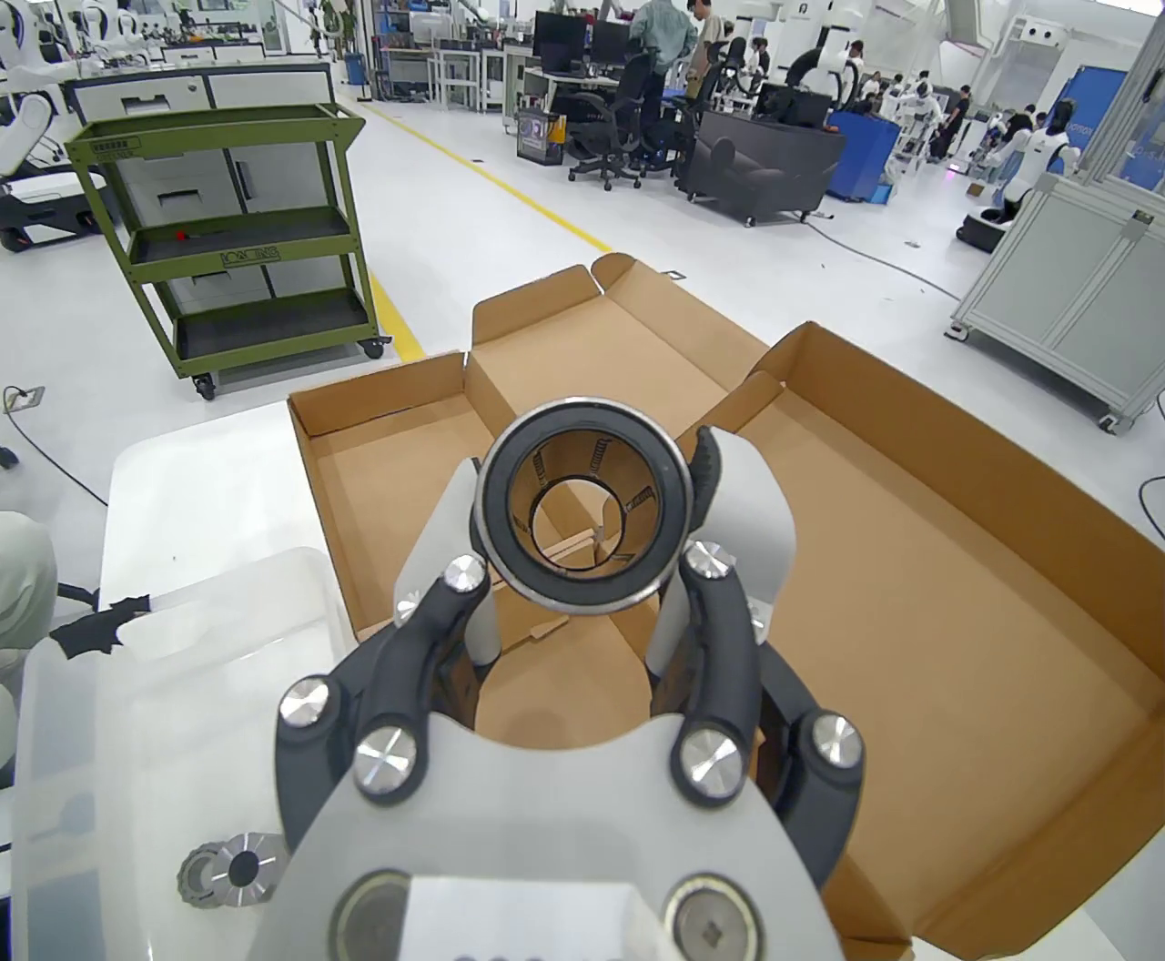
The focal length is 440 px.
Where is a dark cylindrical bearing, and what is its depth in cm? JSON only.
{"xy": [633, 575], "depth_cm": 10.0}
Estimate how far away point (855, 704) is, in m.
0.259
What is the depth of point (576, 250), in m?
2.435
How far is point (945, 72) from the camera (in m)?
3.818
